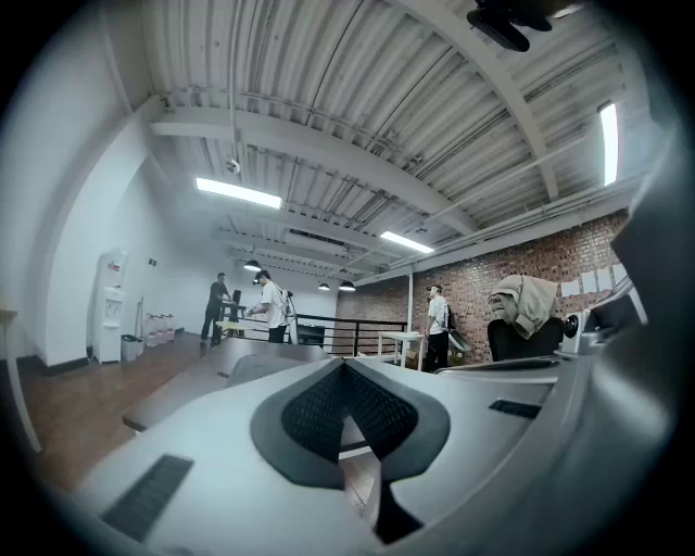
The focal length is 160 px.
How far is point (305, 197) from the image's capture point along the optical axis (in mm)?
2793

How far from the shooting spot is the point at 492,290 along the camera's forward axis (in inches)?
101.46

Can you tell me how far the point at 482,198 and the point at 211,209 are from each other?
16.343 ft

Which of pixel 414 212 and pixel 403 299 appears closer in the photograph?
pixel 414 212

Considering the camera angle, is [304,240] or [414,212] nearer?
[414,212]

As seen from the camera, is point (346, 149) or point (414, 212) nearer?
point (346, 149)

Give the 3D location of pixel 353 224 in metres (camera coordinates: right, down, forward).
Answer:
(0.228, -1.139, 3.615)

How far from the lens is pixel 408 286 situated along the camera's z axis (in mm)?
4679

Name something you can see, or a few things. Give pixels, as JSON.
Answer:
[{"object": "ribbed ceiling", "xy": [326, 87]}, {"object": "brick wall", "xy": [532, 272]}]

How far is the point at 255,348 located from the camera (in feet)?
3.598

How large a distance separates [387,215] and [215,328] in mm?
4340

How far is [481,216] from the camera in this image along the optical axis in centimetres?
262.5

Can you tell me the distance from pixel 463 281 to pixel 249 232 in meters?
5.793

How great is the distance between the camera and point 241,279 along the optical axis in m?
5.473

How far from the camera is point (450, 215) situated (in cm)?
230.5

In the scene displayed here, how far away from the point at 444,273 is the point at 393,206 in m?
2.158

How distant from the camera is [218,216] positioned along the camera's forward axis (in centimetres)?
347.9

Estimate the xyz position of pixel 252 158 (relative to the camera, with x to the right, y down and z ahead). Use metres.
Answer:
(-1.303, -1.672, 1.877)
